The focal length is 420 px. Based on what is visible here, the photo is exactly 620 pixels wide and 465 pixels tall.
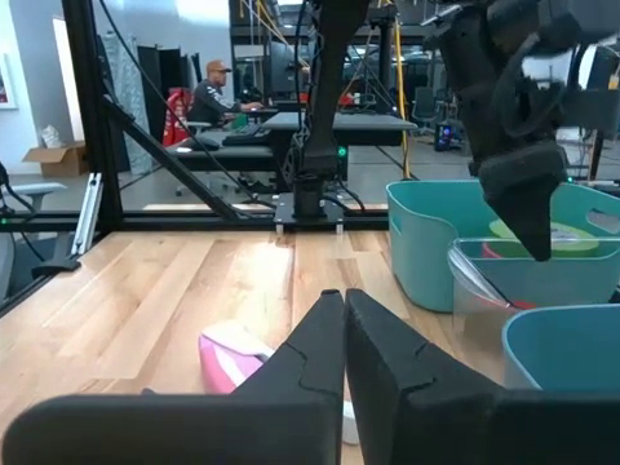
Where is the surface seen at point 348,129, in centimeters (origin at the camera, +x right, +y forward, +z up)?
(11.2, 122.9, 30.0)

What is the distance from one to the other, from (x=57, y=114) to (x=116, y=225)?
16.551ft

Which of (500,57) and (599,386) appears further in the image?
(500,57)

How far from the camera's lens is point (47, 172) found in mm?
4807

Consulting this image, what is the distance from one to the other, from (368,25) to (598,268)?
4.342 feet

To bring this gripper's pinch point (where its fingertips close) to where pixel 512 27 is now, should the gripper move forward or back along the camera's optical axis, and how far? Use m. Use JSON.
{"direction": "forward", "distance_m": 0.193}

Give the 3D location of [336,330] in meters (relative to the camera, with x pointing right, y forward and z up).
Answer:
(0.005, 0.079, -0.018)

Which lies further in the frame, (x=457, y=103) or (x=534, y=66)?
(x=457, y=103)

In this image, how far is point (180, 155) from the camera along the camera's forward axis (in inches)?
48.78

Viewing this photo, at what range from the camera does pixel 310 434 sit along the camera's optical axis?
0.116 feet

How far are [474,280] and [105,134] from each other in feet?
2.092

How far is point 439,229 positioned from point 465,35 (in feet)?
0.604

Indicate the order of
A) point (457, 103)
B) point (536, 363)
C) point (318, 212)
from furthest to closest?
point (318, 212), point (457, 103), point (536, 363)

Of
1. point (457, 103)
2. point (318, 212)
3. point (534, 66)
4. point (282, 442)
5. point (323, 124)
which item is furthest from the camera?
point (318, 212)

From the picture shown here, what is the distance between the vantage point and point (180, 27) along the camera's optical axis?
4.761 metres

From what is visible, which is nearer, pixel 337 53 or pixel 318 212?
pixel 337 53

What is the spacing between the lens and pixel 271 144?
1.288 m

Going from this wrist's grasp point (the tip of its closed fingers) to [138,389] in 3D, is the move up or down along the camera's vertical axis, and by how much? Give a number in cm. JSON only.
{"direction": "down", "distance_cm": 12.0}

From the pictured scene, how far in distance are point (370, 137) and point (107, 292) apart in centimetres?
90.9

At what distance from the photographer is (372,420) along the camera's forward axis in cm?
7.6

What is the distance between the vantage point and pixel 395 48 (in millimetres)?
1553

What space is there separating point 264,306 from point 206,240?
262 millimetres

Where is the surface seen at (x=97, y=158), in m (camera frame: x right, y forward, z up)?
(-0.370, 0.724, 0.129)

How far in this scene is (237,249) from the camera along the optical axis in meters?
0.688

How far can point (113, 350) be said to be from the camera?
42.1cm

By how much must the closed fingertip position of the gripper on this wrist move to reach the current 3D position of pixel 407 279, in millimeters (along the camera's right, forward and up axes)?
(109, 400, -38)

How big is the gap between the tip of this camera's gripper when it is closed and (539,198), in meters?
0.280
